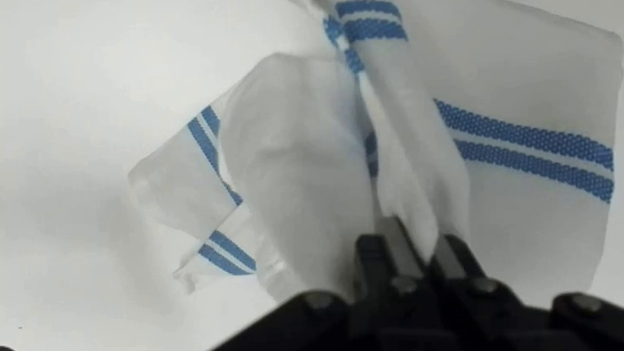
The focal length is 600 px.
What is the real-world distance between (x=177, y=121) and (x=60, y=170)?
10.6 cm

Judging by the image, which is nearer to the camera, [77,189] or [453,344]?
[453,344]

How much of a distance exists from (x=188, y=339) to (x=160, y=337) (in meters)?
0.024

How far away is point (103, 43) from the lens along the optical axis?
46.5 centimetres

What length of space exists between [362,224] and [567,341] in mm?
80

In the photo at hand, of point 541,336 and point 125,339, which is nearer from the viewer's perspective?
point 541,336

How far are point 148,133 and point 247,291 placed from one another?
15.5 cm

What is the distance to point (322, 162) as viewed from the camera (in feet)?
0.616

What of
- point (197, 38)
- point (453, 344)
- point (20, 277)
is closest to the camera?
point (453, 344)

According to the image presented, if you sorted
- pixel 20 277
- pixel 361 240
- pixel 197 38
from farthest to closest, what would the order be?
pixel 20 277, pixel 197 38, pixel 361 240

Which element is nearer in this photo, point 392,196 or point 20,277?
point 392,196

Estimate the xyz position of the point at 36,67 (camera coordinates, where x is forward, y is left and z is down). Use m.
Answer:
(0.468, 0.216, -0.085)

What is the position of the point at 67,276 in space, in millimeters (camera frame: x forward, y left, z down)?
(505, 209, 87)

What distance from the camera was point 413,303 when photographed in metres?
0.123

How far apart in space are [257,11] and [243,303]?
0.784 ft

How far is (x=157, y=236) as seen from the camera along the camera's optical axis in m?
0.497

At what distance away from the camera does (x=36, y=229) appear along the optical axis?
0.496 meters

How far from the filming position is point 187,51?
466mm

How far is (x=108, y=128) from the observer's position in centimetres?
47.8

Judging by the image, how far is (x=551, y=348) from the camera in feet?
0.334

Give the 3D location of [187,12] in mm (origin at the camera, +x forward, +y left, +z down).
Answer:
(460, 95, -124)

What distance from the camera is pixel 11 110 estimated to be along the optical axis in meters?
0.476

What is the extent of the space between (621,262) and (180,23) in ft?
1.317
